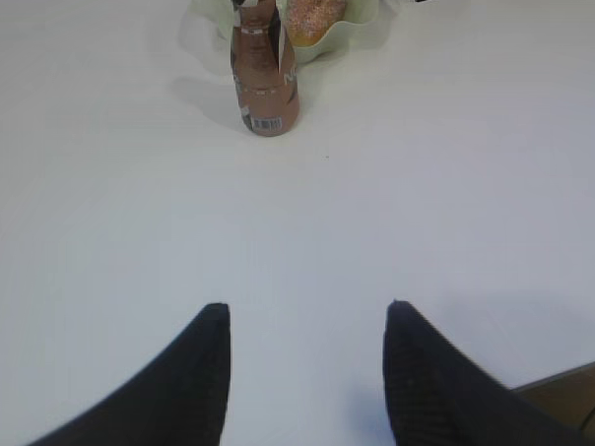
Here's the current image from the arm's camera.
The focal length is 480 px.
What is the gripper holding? The gripper isn't holding anything; its jaws are open and empty.
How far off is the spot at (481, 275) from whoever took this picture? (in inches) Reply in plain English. Seen from the camera, the spot at (481, 275) lies at a depth of 14 inches.
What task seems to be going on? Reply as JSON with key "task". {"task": "unclear; possibly reaching for items on a white table"}
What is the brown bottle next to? A pale green, bowl-like container
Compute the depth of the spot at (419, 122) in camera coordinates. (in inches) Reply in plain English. From the viewpoint of this photo, the spot at (419, 122) is 18 inches away.
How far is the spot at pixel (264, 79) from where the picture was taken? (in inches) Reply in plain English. The distance between the lens and the spot at pixel (264, 79) is 16 inches.
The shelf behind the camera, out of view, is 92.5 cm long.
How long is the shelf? 92.5 cm
